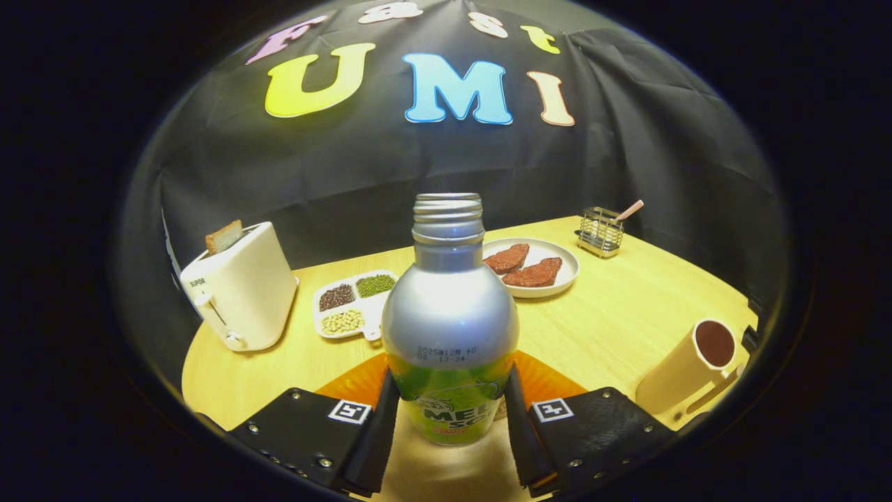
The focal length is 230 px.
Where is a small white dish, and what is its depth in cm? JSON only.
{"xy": [543, 249], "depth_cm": 45.3}
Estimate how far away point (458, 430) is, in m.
0.103
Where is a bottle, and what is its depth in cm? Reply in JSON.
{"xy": [450, 328], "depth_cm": 7.8}
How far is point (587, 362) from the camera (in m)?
0.211
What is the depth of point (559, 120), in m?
0.612
